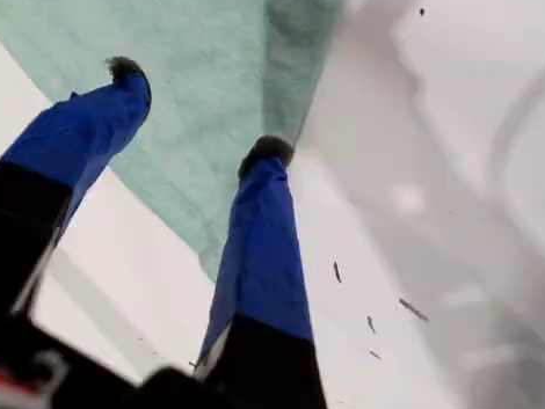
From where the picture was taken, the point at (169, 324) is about 36cm away.
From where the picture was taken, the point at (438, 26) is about 24cm away.
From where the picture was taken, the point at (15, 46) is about 36cm away.
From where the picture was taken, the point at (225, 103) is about 30cm away.
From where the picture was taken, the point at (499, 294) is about 26cm away.
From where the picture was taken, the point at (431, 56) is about 24cm away.
